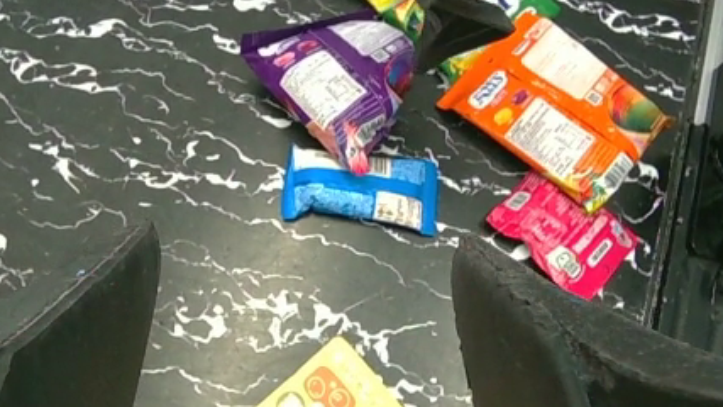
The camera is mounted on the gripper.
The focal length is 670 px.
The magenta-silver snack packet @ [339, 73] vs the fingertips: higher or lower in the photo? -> Higher
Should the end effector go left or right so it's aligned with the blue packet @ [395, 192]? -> Right
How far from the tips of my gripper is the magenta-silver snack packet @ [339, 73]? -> 40.0 cm
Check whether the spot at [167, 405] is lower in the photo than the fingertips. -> Yes
